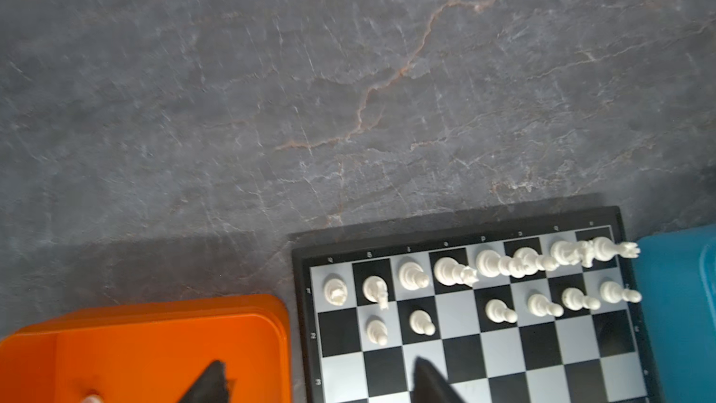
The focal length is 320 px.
- If the left half of the photo were blacked out, could you still see the pawn near [617, 295]?
- Yes
- Would the horizontal pixel coordinate of the centre be smaller than that of the orange tray near [133, 354]?
- No
- If a hook dragged the blue plastic tray near [692, 334] horizontally until it lined up with the picture's centre, would it move right or left?
- Left
- With sorted(objs, key=lambda o: -o.x), would the orange tray near [133, 354] appear after or before a detection at the image's centre column?
- After
